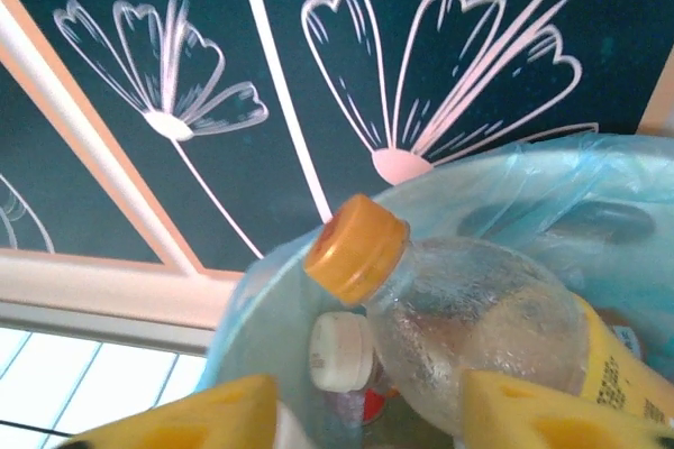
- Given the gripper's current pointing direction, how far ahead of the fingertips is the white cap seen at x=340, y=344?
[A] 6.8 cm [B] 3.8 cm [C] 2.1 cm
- A
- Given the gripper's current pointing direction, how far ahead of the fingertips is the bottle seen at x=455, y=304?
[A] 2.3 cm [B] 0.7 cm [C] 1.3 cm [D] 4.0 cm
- D
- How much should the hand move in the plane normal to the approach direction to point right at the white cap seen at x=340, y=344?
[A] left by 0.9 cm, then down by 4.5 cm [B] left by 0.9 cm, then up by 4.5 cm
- A
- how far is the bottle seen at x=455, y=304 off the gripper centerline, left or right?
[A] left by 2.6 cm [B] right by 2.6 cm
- B
